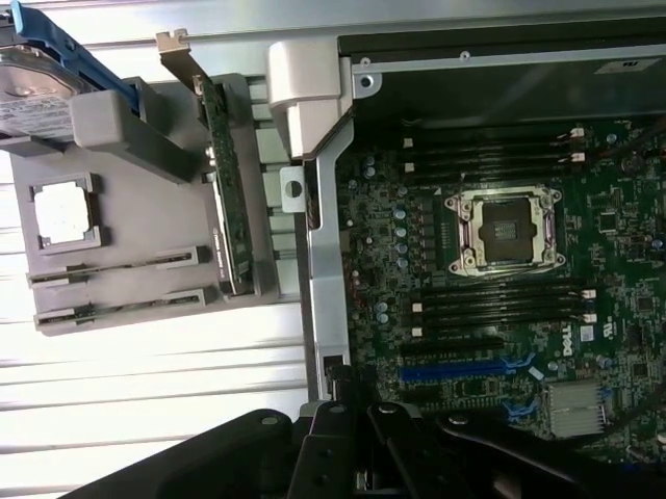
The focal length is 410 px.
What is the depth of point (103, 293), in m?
0.362
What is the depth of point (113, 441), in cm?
37.3
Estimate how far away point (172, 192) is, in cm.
36.0
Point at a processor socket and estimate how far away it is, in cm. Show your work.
Pixel: (505, 222)
Edges: (458, 234), (553, 227)
Size in pixels = √((553 - 458)² + (234 - 227)²) = 95 px
Physical size ≈ 8.4 cm
Distance from the camera = focal length × physical size / size in pixels = 410 × 8.4 / 95 = 36.3 cm
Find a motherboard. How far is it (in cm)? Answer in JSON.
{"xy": [503, 248], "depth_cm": 35.3}
